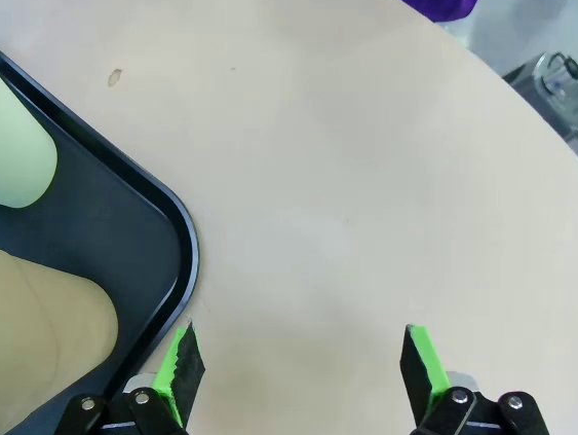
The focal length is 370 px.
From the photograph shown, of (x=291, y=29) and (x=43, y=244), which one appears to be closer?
(x=43, y=244)

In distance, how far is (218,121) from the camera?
0.267 metres

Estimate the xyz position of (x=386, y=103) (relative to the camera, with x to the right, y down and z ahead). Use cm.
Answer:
(7.9, -9.3, 28.6)

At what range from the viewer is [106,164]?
24.6cm

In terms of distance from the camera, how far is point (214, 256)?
248 millimetres

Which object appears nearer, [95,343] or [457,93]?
[95,343]

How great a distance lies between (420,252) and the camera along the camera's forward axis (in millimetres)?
265

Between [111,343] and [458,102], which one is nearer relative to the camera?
[111,343]

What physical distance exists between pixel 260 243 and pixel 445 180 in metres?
0.154

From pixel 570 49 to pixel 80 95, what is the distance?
2.288 metres

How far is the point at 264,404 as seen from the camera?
0.232m

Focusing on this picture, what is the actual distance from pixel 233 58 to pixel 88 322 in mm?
220

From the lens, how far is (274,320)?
0.244 meters

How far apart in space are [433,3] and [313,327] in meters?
0.446

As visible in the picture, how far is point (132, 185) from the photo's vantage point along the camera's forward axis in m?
0.245

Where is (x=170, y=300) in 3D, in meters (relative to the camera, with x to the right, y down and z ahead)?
(-0.078, 0.054, 0.232)

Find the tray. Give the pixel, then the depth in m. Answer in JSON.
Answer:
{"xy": [176, 234], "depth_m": 0.242}

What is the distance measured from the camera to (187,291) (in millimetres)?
231
